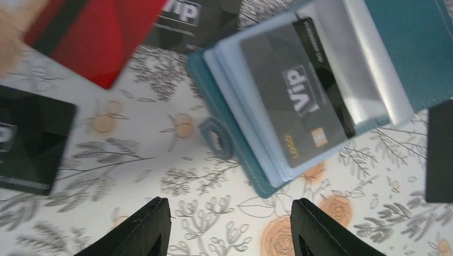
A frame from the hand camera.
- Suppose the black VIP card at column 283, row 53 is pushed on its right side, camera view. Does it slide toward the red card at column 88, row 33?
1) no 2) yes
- 2) yes
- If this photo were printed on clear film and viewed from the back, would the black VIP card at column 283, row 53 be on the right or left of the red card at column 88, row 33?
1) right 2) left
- 2) left
